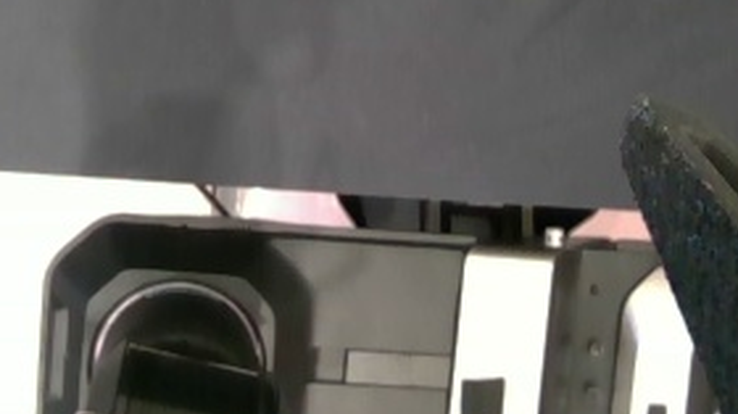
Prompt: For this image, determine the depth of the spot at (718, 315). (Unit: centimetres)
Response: Roughly 10.9 cm from the viewpoint.

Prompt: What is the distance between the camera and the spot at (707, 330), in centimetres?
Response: Somewhere near 11.2 cm.

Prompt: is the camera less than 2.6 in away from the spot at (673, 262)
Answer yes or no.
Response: No.

